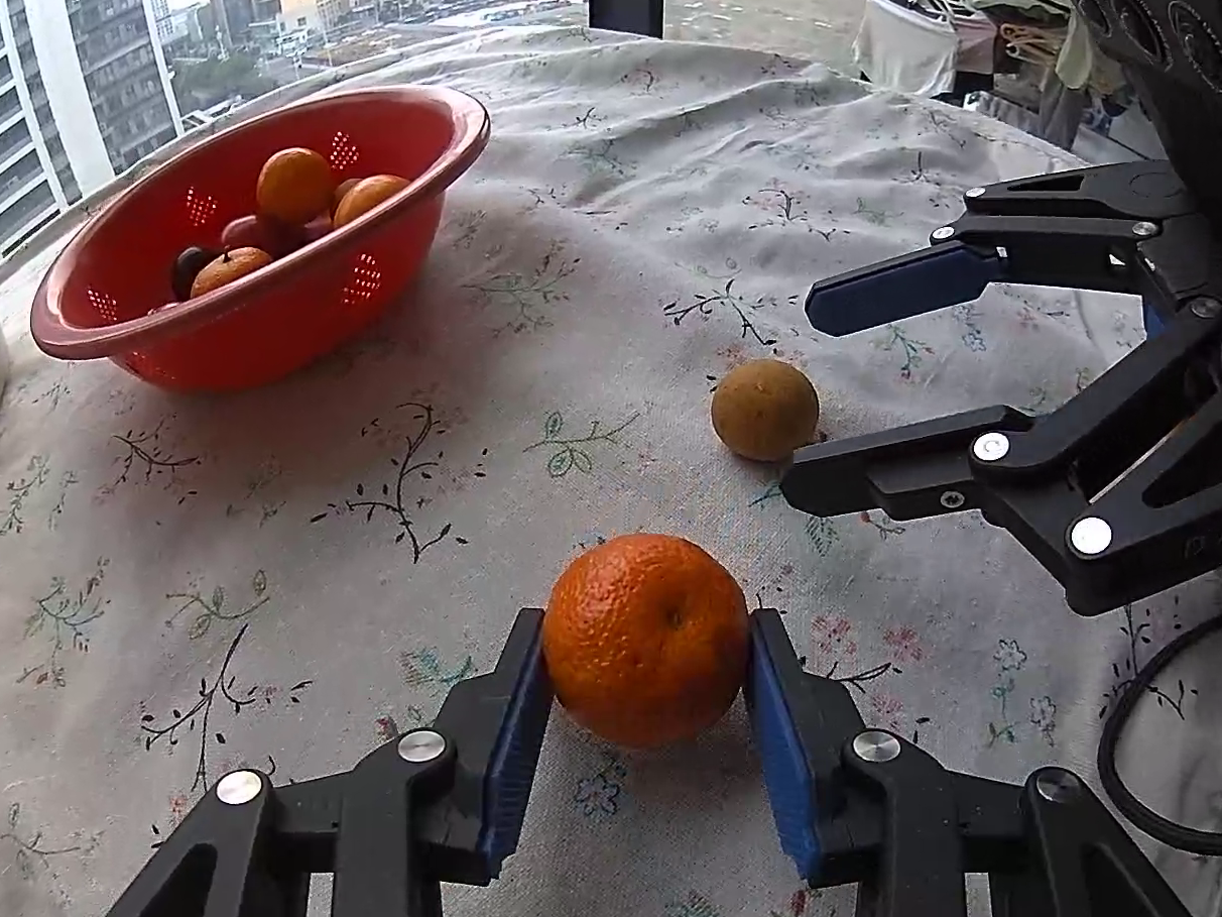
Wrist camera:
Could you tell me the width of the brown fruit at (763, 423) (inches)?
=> 1.2 inches
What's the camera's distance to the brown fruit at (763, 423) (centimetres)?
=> 17.3 centimetres
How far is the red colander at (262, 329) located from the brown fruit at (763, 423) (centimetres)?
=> 16.0 centimetres
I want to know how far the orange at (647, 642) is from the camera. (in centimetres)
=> 10.7 centimetres
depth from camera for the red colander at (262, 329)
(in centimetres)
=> 17.0 centimetres
